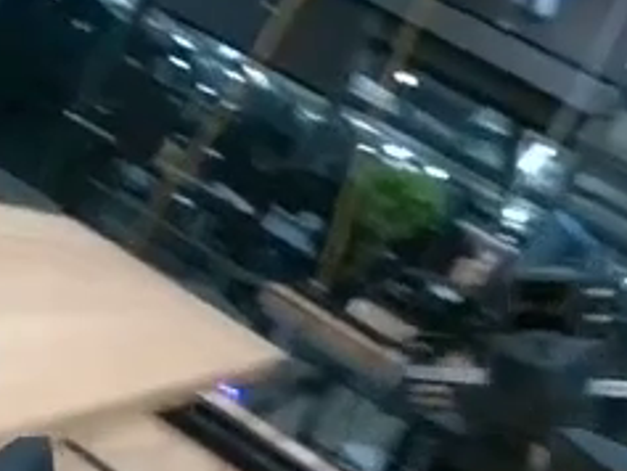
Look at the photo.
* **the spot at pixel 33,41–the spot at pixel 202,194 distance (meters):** 1.02
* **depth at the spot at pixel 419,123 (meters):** 3.48
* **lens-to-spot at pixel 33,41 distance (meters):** 3.63
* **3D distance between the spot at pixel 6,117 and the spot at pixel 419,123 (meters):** 1.71
